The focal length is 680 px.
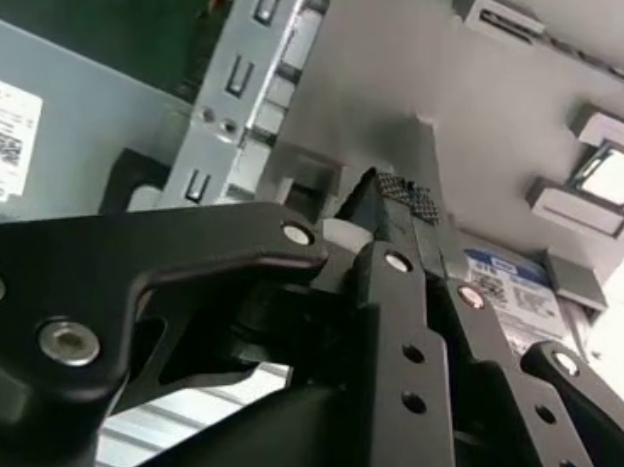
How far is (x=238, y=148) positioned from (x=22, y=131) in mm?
73

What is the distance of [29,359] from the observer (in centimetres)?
6.9

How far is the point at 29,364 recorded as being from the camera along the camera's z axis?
2.68 inches

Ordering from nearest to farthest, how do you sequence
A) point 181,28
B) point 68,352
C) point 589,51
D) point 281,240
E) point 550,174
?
point 68,352
point 281,240
point 181,28
point 589,51
point 550,174

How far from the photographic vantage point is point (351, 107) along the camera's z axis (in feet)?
1.19

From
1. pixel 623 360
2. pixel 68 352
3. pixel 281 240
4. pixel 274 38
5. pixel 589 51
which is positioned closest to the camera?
pixel 68 352

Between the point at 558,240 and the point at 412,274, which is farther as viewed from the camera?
the point at 558,240

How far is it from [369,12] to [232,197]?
0.14 metres

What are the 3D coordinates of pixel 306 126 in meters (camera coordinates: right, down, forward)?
(-0.002, -0.058, 0.371)

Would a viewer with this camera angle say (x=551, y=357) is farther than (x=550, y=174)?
No

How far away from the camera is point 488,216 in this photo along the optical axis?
387 mm

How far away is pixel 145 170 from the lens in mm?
214

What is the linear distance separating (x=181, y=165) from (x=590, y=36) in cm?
23.1

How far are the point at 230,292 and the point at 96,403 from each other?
3.8 cm

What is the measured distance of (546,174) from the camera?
0.37 m

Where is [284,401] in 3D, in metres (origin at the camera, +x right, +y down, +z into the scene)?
(-0.003, 0.021, 0.085)

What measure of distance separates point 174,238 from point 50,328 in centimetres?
2.8

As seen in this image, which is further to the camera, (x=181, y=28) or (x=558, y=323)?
(x=558, y=323)

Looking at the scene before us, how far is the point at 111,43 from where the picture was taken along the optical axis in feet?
0.72

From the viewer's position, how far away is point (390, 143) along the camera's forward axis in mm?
370

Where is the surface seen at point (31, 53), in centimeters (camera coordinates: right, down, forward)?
(-8.3, -5.3, 20.4)

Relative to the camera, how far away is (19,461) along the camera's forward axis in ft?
0.23

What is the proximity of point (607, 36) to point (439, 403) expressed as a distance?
0.992 feet
